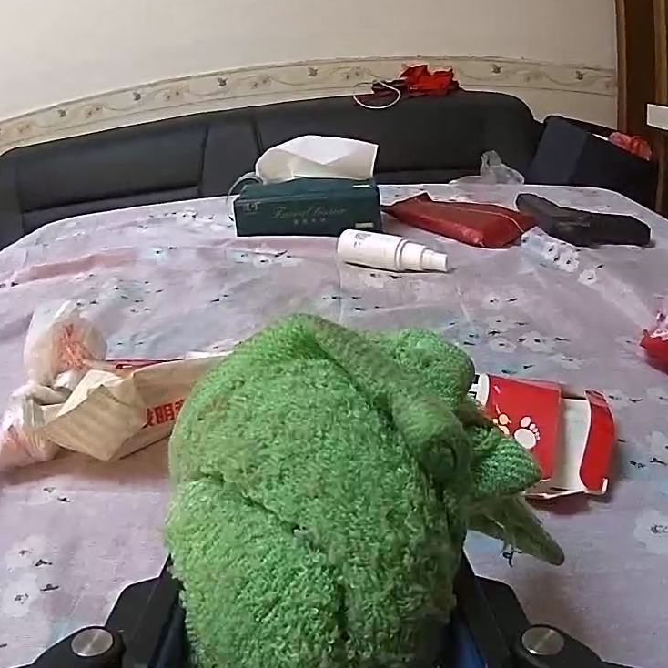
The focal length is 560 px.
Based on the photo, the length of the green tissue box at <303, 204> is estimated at 5.6in.
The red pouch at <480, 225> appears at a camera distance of 20.1in.
